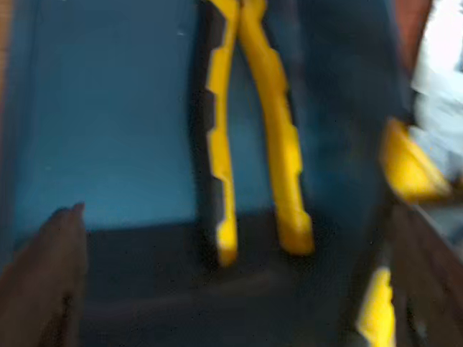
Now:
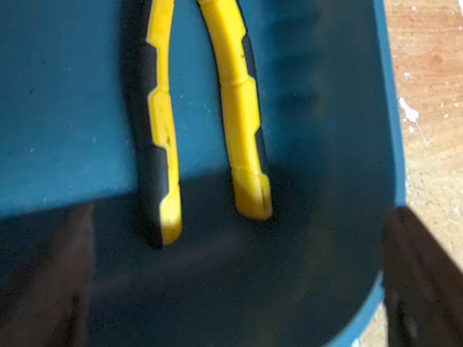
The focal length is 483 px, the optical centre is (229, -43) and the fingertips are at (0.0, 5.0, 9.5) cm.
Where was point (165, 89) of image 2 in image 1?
[222, 129]
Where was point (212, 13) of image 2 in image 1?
[260, 68]
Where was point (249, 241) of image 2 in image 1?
[295, 273]
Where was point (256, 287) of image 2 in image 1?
[302, 309]
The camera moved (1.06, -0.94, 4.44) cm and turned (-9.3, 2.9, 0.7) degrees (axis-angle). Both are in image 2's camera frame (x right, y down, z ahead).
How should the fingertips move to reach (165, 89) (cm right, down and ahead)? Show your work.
In image 1: (222, 129)
Lens distortion: small, but non-square pixels can throw off triangulation
Estimated depth ~ 17.9 cm
Right of the camera ~ -2.4 cm
Down from the camera ~ 4.6 cm
Offset = (right, down, depth) - fingertips = (-2.4, 4.6, 17.9) - (0.0, 5.0, 9.5) = (-2.4, -0.4, 8.4) cm
Between the fingers? no
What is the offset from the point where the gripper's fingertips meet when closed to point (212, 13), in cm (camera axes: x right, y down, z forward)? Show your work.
In image 1: (260, 68)
Lens distortion: small, but non-square pixels can throw off triangulation
Estimated depth ~ 20.3 cm
Right of the camera ~ -0.7 cm
Down from the camera ~ 2.2 cm
Offset = (right, down, depth) - fingertips = (-0.7, 2.2, 20.3) - (0.0, 5.0, 9.5) = (-0.7, -2.8, 10.8) cm
Between the fingers? no
